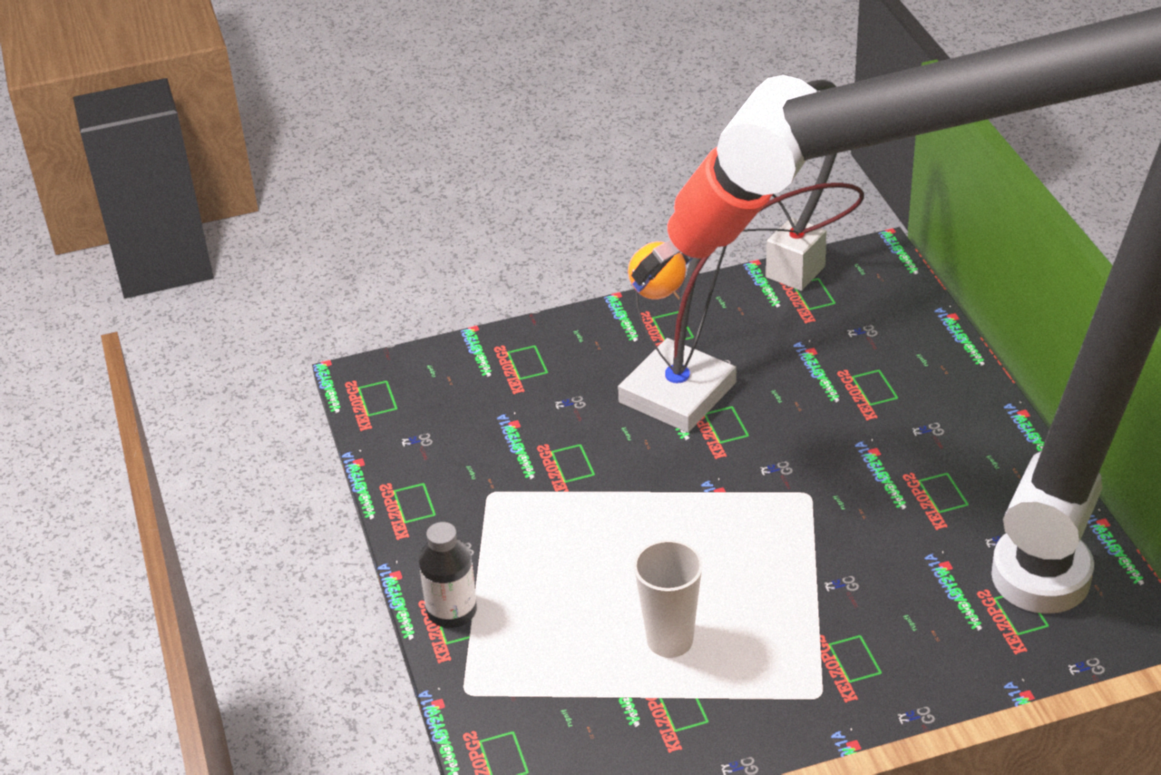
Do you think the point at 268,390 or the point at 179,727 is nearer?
the point at 179,727

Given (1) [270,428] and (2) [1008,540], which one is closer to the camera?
(2) [1008,540]

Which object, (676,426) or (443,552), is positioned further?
(676,426)

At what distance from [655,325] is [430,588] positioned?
54.5 cm

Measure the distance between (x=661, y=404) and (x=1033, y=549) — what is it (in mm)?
483

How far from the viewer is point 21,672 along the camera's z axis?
2810 mm

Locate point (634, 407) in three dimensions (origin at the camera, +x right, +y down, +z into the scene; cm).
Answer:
(6.4, 2.4, 227.9)

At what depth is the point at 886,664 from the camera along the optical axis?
1.976 metres

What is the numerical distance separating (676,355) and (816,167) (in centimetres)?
148.2

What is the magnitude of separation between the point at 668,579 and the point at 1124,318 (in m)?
0.537

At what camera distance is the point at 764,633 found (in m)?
2.013

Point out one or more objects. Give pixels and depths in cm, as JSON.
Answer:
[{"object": "bottle", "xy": [447, 577], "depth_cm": 198.7}]

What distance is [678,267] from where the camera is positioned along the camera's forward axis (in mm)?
2010

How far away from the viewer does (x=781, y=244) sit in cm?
240.6

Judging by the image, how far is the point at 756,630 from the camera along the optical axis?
6.620ft

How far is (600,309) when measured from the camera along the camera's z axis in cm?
242.4

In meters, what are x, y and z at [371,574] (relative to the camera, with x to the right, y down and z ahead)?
(-0.317, 0.284, 2.923)

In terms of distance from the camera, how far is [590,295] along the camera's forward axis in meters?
3.400
